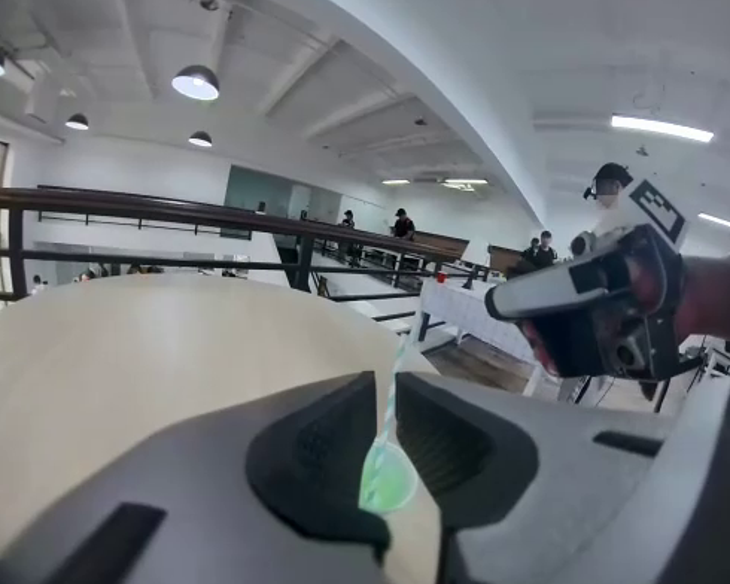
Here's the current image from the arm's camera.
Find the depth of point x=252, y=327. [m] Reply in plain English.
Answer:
Estimated at 0.53 metres.
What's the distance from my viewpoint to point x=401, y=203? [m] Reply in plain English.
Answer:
Close to 7.26 metres.
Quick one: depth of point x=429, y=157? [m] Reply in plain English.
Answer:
Point x=429, y=157 sits about 5.25 metres away.
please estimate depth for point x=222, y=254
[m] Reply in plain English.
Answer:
5.90 metres or so.
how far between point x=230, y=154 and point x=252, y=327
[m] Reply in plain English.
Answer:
approx 6.48 metres
